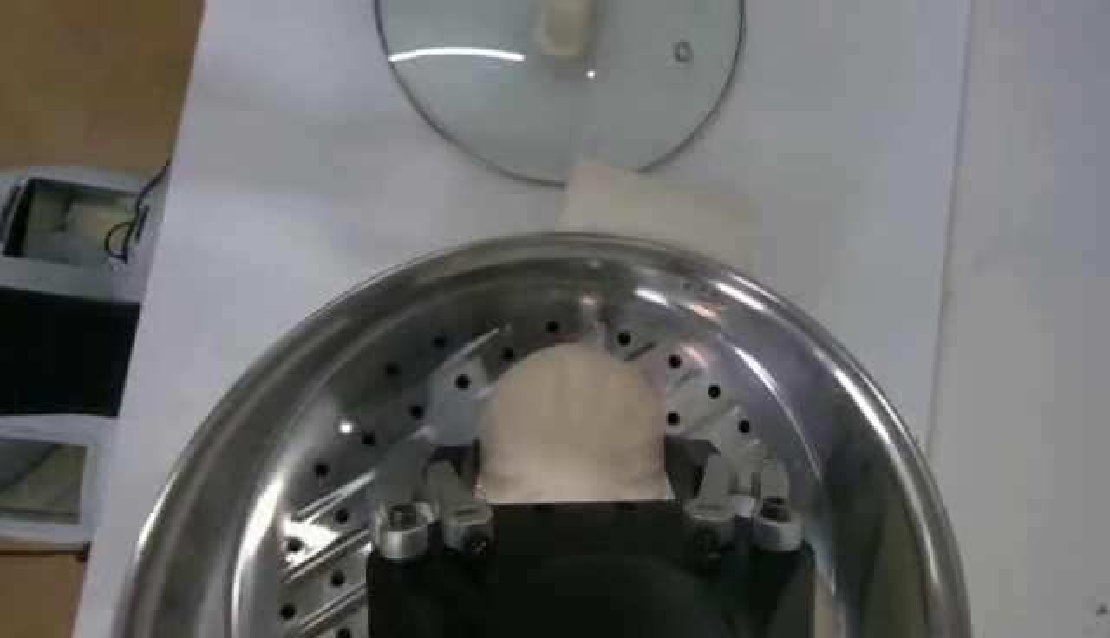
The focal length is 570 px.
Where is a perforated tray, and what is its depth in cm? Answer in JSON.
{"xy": [347, 455], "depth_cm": 27.0}
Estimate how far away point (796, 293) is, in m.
0.450
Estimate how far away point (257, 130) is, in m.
0.412
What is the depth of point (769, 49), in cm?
45.5
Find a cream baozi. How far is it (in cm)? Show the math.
Position in the image: (569, 415)
Edges: (480, 424), (665, 421)
Apparent size = sqrt((665 - 480)^2 + (424 - 421)^2) = 185 px
True size ≈ 7.6 cm
Distance from the camera = focal length * true size / apparent size = 570 * 7.6 / 185 = 23.4 cm
